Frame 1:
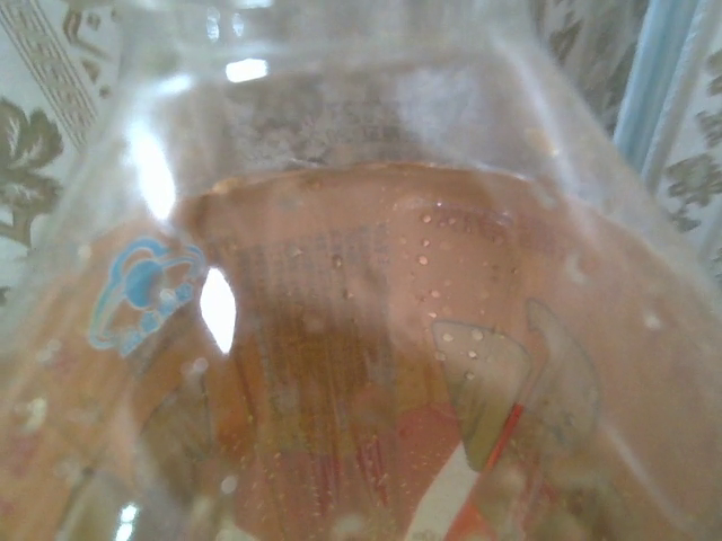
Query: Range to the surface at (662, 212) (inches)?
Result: Approximately 23.0 in
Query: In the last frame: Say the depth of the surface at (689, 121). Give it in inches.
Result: Approximately 20.3 in
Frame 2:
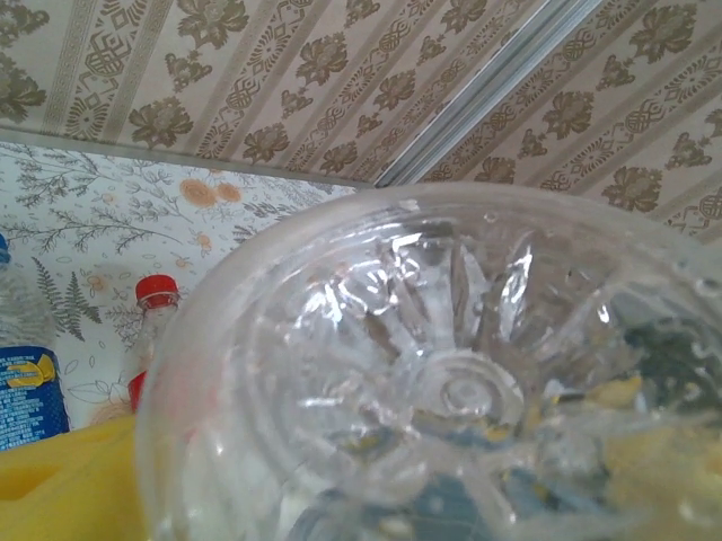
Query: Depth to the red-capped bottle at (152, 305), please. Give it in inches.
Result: Approximately 13.2 in
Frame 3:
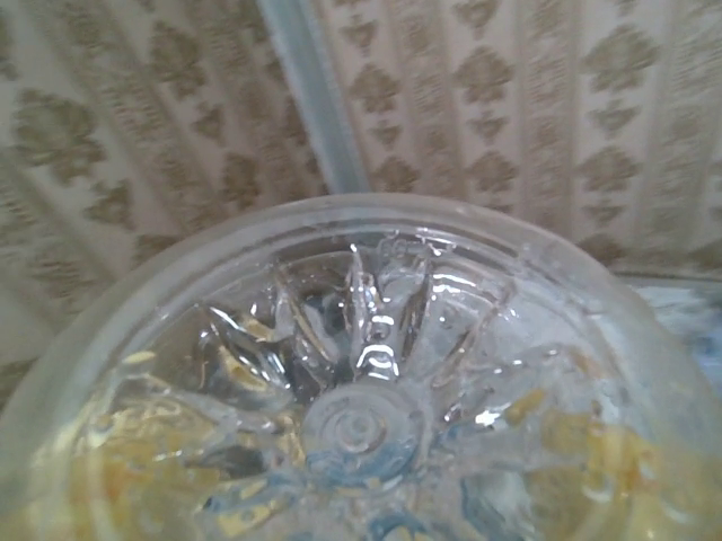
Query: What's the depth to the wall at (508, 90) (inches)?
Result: Approximately 20.4 in
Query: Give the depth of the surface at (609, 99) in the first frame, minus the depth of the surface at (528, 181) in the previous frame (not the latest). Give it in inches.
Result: -6.5 in
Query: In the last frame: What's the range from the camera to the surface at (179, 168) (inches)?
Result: Approximately 16.7 in
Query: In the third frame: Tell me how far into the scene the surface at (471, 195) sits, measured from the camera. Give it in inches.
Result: Approximately 25.4 in
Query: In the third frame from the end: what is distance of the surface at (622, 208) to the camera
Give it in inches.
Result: Approximately 22.3 in
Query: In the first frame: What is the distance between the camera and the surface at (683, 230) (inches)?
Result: Approximately 23.0 in
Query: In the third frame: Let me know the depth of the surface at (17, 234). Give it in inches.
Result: Approximately 12.1 in
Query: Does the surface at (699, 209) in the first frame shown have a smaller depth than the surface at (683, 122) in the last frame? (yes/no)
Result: No
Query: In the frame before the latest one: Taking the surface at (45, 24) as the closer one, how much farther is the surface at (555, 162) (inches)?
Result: Approximately 11.2 in
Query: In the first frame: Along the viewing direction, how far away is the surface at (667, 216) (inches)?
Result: Approximately 23.2 in
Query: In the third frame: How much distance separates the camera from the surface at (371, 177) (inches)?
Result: Approximately 27.0 in
